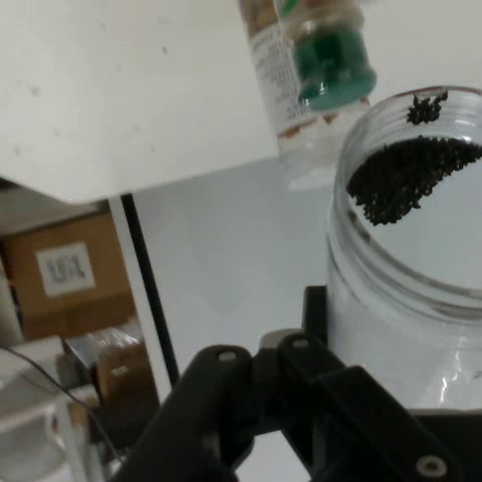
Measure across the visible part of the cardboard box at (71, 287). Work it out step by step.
True span ≈ 22.9 cm
Endpoints: (55, 226), (83, 332)
Span in the image = √((83 - 55)² + (332 - 226)²) = 110 px
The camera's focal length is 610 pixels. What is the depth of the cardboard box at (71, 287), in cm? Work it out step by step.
Distance from the camera = focal length × true span / span in the image = 610 × 22.9 / 110 = 127.0 cm
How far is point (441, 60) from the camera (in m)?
0.611
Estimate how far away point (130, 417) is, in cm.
177.1
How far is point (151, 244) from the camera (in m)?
1.008
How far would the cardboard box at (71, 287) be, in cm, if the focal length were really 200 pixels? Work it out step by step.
Distance from the camera = focal length × true span / span in the image = 200 × 22.9 / 110 = 41.6 cm
